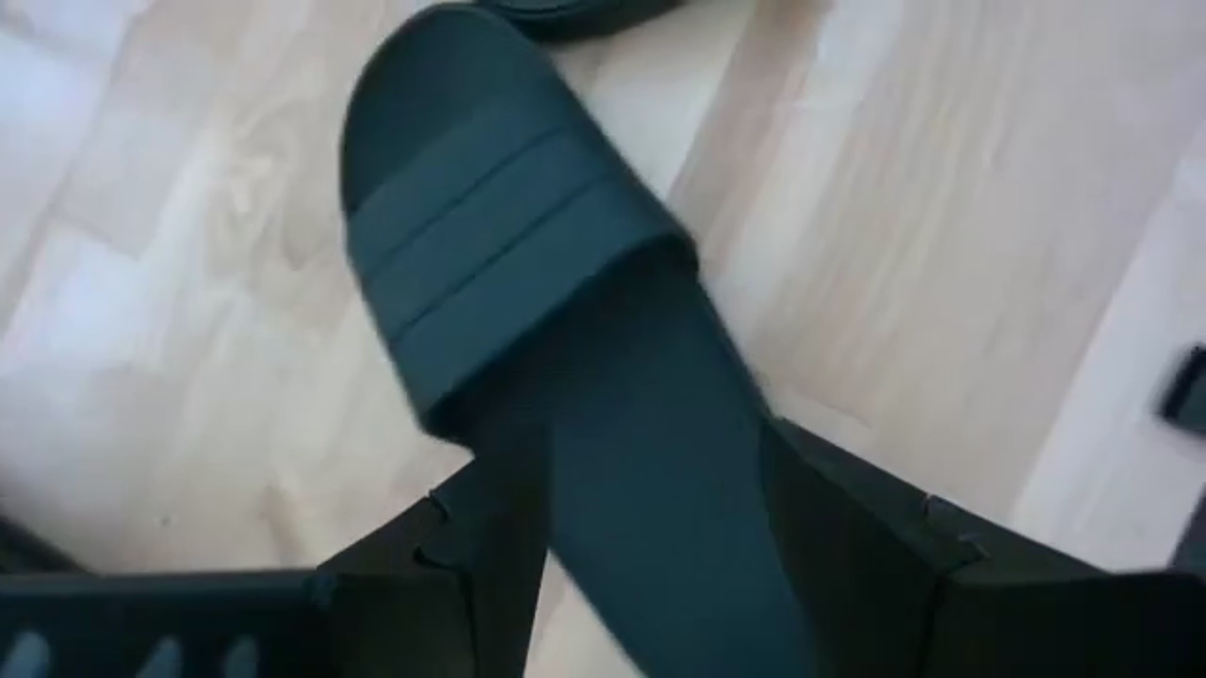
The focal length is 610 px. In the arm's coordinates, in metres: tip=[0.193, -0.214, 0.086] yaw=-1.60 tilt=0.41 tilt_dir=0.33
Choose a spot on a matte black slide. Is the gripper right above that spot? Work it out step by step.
Matte black slide: pixel (521, 253)
Where the gripper would land: (680, 415)
Error right in the image ≈ -0.037 m
Error up in the image ≈ 0.043 m
Image right, in the arm's axes = (cos(yaw), sin(yaw)) = (cos(-1.60), sin(-1.60)) = (-0.029, -1.000)
Image up, in the arm's axes = (-sin(yaw), cos(yaw)) = (1.000, -0.029)
Move = error right × image right + error up × image up = -0.037 × (-0.029, -1.000) + 0.043 × (1.000, -0.029) = (0.044, 0.036) m
Target = tip + move = (0.193, -0.214) + (0.044, 0.036) = (0.237, -0.178) m
Distance to move = √(0.044² + 0.036²) = 0.057 m
Lined up (within 0.02 m)? 0.057 ≥ 0.02, so no
